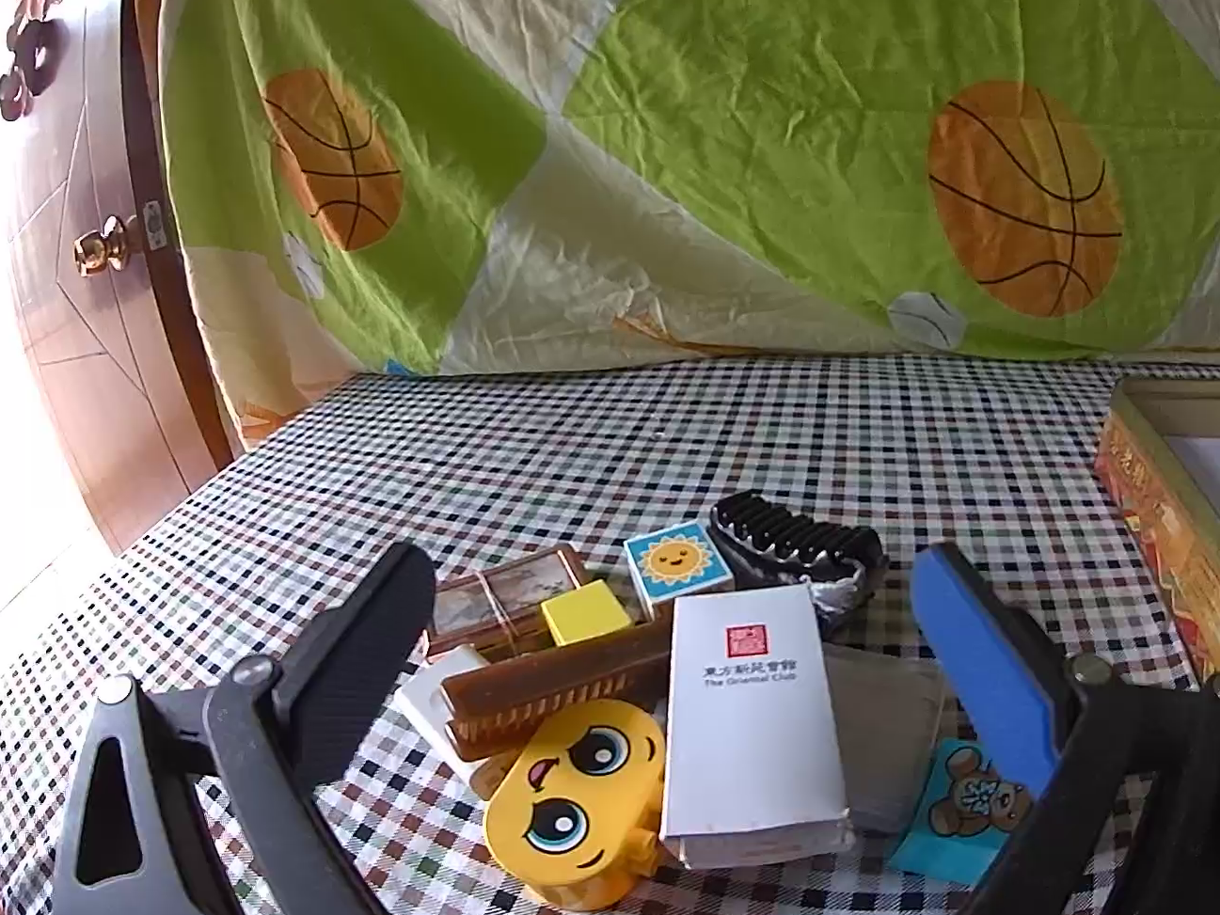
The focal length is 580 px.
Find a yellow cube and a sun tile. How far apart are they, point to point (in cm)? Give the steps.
Yellow cube: at (585, 610), depth ≈ 18.9 cm
Sun tile: at (678, 560), depth ≈ 20.5 cm
Difference across the image ≈ 3.6 cm
Depth difference = 20.5 - 18.9 = 1.6 cm
Distance = sqrt(difference across the image^2 + depth difference^2) = sqrt(3.6^2 + 1.6^2) = 3.9 cm
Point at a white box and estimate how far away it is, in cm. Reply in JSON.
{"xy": [752, 717], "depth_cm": 12.0}
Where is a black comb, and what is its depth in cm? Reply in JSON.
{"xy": [794, 541], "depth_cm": 18.9}
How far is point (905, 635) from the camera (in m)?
0.192
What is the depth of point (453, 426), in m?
0.388
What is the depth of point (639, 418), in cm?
37.5
